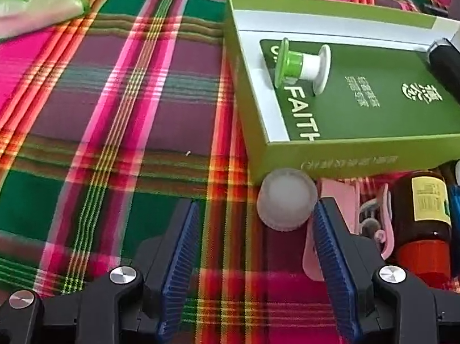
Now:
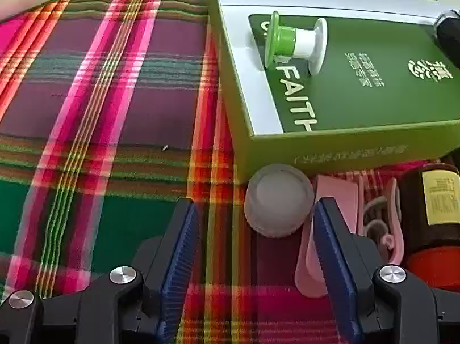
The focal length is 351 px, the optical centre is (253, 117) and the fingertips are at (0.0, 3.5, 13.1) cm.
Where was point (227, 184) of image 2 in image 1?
[242, 185]
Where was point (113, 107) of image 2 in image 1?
[140, 117]
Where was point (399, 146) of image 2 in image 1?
[391, 156]
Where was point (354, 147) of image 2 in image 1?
[351, 156]
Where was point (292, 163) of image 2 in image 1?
[299, 167]
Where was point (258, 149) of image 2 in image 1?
[270, 155]
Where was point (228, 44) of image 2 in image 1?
[245, 66]
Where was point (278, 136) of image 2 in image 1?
[288, 144]
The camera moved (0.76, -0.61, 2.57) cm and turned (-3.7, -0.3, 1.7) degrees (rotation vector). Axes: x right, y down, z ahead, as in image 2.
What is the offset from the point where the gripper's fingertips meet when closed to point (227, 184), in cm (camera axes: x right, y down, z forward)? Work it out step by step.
In image 1: (242, 185)
Lens distortion: small
Without the rotation = (242, 185) rotated by (3.7, 0.3, -1.7) degrees = (246, 162)
Parallax in y = 162 - 184 = -22 px
Pixels from centre = 162 - 117 = 45 px
Depth = (focal length · move down - pixels from centre · move ahead) / parallax = (351 · (-0.61) - 45 · 2.57) / (-22) = (-214.11 - 115.65) / (-22) = -329.76 / (-22) = 15.0 cm
Right of the camera = (x - centre x) · depth / focal length = (227 - 253) · 15.0 / 351 = -1.1 cm
Down from the camera = (y - centre y) · depth / focal length = (184 - 117) · 15.0 / 351 = 2.9 cm
Offset = (right, down, depth) - fingertips = (-1.1, 2.9, 15.0) - (0.0, 3.5, 13.1) = (-1.1, -0.6, 1.9) cm
Would closing now pinch that exact spot? no
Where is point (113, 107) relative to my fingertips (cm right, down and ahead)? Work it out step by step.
In image 1: (140, 117)
Lens distortion: too large to triangulate
Estimated depth ≈ 17.4 cm
Right of the camera ≈ -7.4 cm
Down from the camera ≈ -0.5 cm
Offset = (right, down, depth) - fingertips = (-7.4, -0.5, 17.4) - (0.0, 3.5, 13.1) = (-7.4, -4.0, 4.3) cm
Would closing now pinch that exact spot? no
